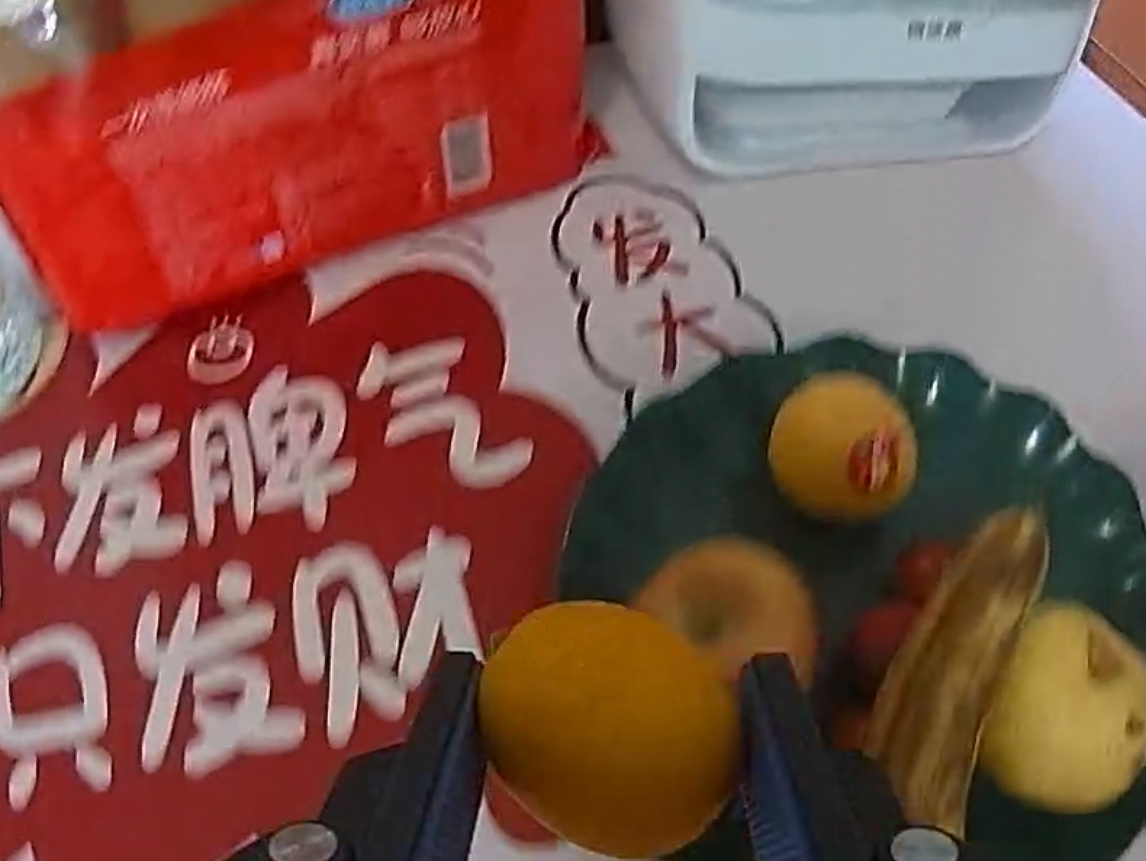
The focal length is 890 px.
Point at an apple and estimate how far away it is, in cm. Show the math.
Position in the image: (728, 606)
Edges: (674, 554), (813, 661)
Span in the image = √((813 - 674)² + (661 - 554)²) = 175 px
Physical span ≈ 5.3 cm
Depth = focal length · physical span / span in the image = 890 · 5.3 / 175 = 27.0 cm
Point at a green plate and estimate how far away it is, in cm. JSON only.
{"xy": [1098, 490], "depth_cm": 32.0}
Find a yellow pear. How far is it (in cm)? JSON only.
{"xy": [1069, 707], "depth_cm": 23.7}
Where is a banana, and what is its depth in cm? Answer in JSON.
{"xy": [968, 649], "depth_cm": 23.5}
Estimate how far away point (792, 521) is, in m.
0.331
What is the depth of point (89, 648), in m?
0.308
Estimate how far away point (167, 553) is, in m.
0.332
